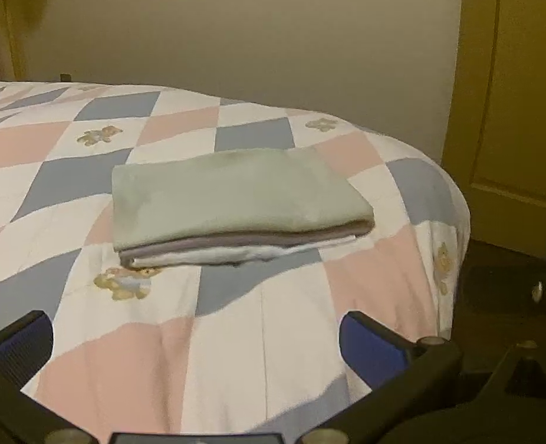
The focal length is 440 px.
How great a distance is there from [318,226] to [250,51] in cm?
138.7

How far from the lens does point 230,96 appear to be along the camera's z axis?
178.1cm

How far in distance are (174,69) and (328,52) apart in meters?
0.686

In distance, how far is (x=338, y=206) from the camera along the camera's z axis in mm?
480

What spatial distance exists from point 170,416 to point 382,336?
19.1cm

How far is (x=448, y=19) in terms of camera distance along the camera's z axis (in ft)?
4.378

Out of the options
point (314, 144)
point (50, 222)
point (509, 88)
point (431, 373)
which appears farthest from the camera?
point (509, 88)

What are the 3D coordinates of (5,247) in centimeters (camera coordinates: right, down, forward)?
(-28.0, 2.9, 39.9)

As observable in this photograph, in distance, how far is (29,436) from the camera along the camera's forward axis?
0.055 m

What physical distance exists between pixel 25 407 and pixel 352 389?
0.837ft

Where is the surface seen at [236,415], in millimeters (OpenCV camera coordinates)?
(-20, 123, 258)

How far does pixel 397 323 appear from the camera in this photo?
0.350 meters

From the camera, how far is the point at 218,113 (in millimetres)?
771

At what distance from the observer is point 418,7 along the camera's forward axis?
4.433 feet

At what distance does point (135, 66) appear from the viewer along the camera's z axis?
1854mm

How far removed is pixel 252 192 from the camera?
18.77 inches

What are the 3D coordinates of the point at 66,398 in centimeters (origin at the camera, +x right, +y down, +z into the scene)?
(-13.5, 12.2, 25.5)

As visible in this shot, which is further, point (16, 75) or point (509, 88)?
point (16, 75)

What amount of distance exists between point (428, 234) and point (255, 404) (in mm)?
302

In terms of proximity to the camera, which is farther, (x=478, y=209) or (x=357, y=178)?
(x=478, y=209)

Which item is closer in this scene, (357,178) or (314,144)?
(357,178)

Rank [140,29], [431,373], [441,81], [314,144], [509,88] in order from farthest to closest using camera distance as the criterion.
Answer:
[140,29], [441,81], [509,88], [314,144], [431,373]

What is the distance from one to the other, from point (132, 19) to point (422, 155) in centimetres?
157.7
